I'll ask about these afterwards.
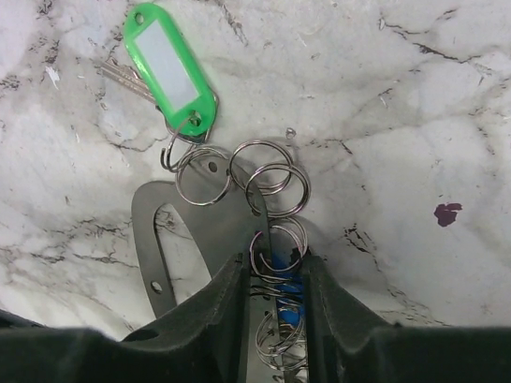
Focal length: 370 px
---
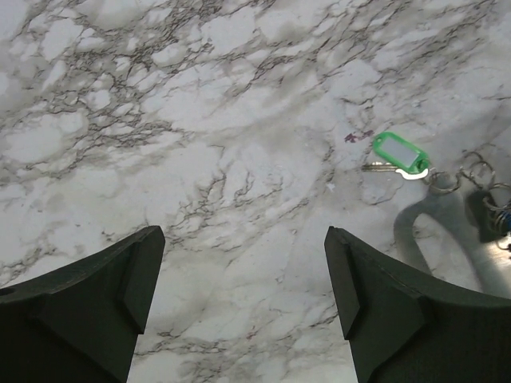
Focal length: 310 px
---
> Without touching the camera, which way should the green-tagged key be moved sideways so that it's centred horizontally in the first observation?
right
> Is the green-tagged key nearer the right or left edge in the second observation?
right
